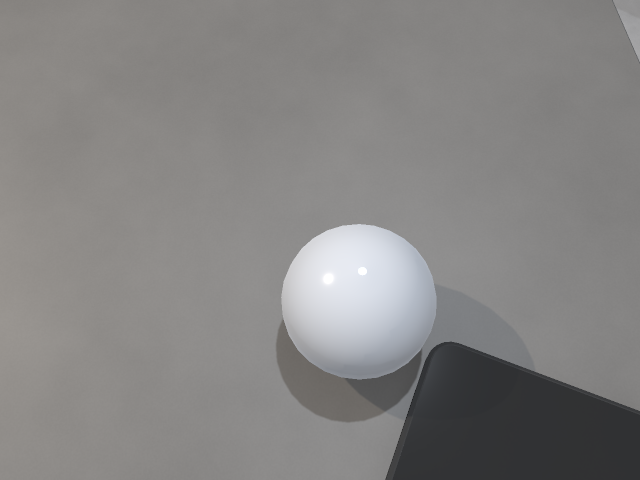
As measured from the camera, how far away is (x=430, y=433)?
0.23 m

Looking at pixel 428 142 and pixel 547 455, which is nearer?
pixel 547 455

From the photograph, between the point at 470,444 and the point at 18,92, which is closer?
the point at 470,444

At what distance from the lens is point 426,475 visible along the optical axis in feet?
0.73

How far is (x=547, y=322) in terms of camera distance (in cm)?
25.5

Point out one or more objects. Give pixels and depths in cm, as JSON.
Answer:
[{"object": "ball", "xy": [358, 301], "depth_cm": 20.2}]

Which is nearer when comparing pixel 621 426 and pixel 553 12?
pixel 621 426

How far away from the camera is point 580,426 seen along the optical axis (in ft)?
0.75

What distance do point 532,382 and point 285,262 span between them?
11.0cm

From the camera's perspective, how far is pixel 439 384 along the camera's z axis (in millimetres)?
236

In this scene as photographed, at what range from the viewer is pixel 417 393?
23.6 centimetres

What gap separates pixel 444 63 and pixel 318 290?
16.4 centimetres

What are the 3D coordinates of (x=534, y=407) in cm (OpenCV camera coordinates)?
(8.0, 6.3, 23.2)

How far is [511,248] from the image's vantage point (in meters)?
0.27

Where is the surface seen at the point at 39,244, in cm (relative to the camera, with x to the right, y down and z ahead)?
(-12.3, 0.2, 27.3)

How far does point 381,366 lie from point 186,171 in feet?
0.44

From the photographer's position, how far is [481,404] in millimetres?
233

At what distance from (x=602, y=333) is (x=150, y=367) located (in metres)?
0.18
